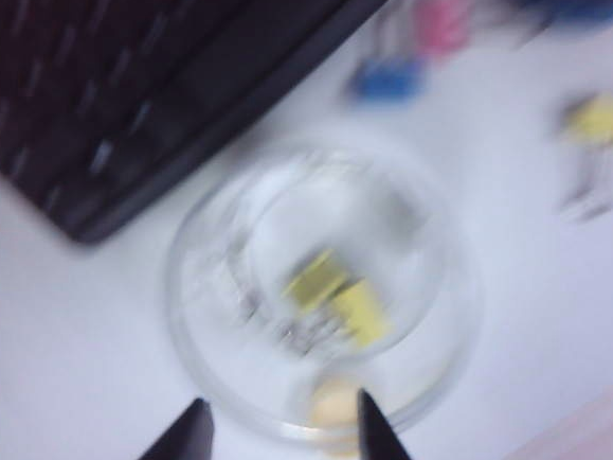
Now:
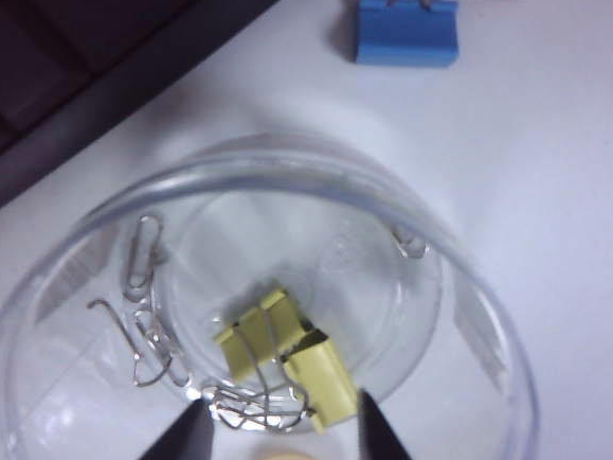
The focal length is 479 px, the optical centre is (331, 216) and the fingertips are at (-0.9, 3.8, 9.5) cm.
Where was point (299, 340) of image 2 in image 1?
[346, 279]
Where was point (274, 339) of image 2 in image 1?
[329, 280]
